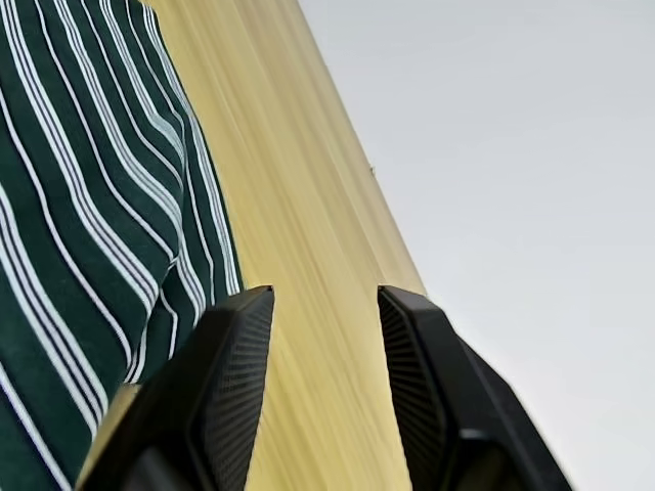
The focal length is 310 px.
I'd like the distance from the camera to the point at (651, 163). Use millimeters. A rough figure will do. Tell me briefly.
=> Estimated at 461 millimeters.
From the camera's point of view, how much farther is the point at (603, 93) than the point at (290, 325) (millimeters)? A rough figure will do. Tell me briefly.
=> About 222 millimeters.
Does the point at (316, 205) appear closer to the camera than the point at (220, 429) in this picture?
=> no
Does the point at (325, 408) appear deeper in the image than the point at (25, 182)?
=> yes
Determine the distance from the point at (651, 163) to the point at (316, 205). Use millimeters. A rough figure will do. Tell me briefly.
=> My estimate is 516 millimeters.
